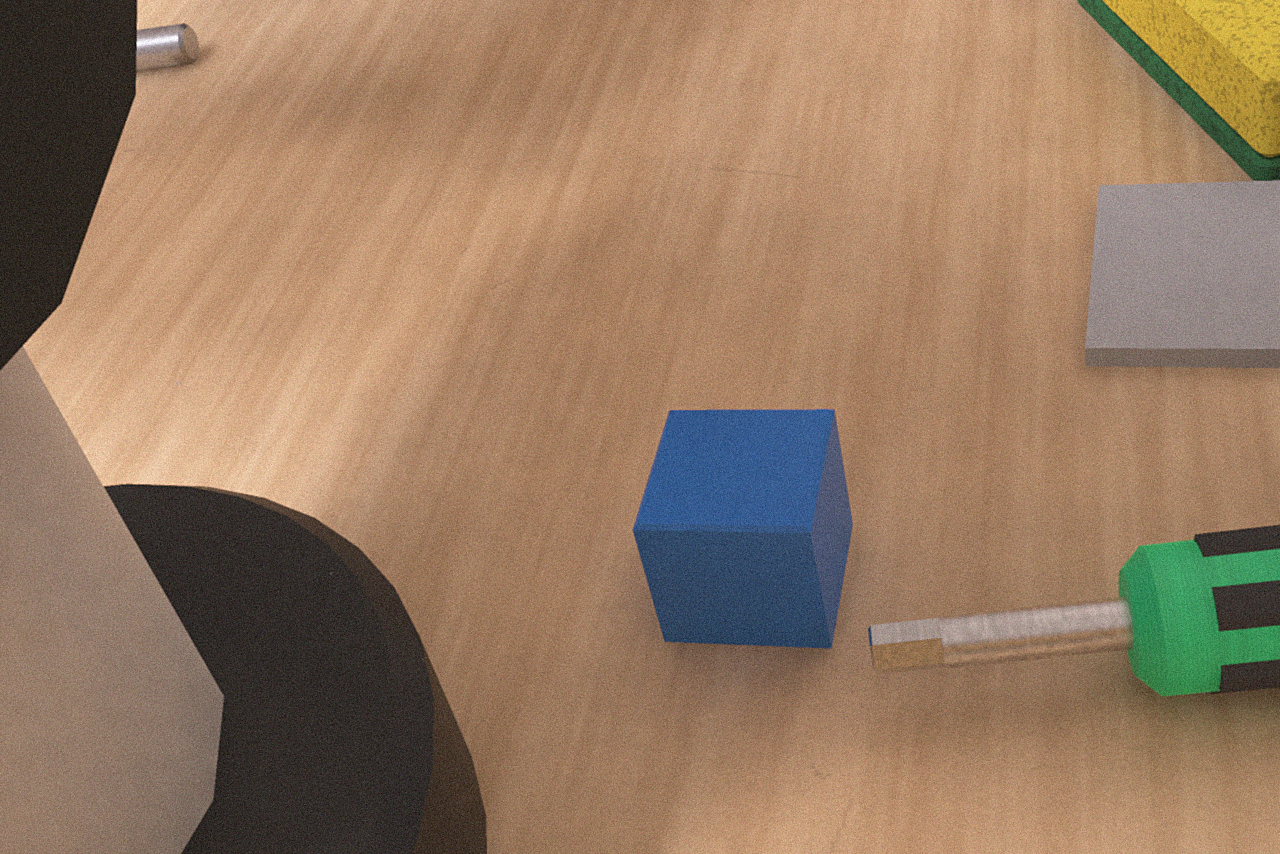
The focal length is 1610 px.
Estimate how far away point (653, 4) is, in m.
0.420
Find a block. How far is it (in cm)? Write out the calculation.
Location: (746, 527)
Edge pixels: (738, 644), (747, 410)
Size in the image = √((747 − 738)² + (644 − 410)²) = 234 px
Real size ≈ 3.6 cm
Distance = focal length × real size ÷ size in the image = 1610 × 3.6 ÷ 234 = 24.8 cm
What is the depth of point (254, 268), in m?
0.362
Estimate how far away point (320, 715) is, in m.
0.209
